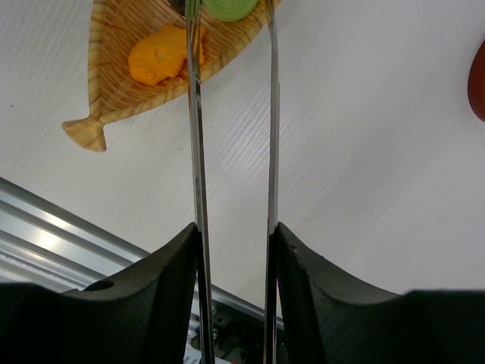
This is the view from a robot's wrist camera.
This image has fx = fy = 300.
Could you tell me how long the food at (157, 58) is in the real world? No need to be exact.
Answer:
5 cm
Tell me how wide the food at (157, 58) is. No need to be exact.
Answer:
3 cm
